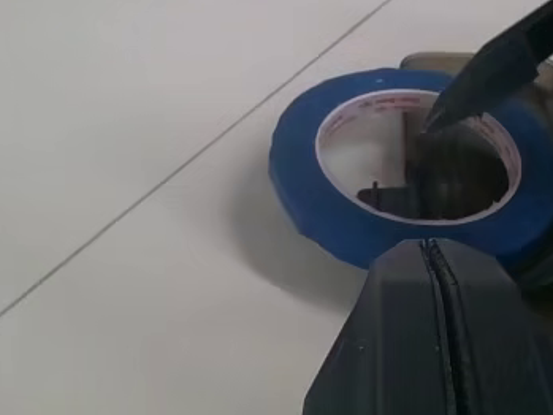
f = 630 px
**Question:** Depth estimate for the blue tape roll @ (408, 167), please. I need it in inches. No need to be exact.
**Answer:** The blue tape roll @ (408, 167) sits about 10 inches away.

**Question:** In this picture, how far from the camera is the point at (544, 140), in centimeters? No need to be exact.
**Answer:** It's about 23 centimeters away.

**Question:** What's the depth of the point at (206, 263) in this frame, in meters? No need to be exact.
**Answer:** About 0.24 meters from the camera.

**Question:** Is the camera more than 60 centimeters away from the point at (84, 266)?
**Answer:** Nope.

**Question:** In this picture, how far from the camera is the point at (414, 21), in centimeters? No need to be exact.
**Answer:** Maybe 35 centimeters.

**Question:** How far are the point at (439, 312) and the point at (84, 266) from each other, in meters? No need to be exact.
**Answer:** My estimate is 0.19 meters.

